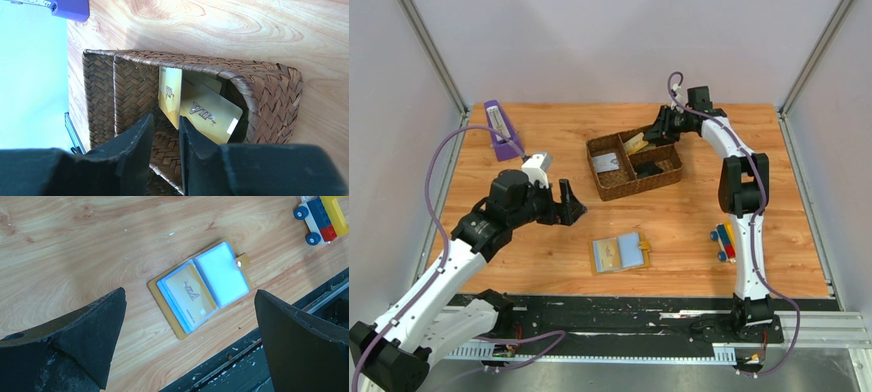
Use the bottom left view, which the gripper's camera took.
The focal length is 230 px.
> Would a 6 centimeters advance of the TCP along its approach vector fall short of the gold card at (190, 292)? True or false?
True.
